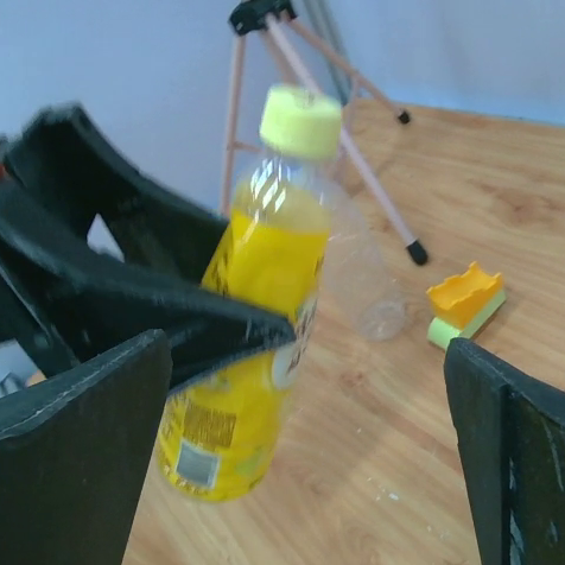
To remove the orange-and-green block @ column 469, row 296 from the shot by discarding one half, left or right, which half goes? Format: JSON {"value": "right"}
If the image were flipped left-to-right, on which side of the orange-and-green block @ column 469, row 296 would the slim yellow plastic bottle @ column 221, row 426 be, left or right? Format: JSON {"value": "right"}
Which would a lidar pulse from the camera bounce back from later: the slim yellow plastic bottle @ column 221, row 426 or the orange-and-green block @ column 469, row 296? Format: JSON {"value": "the orange-and-green block"}
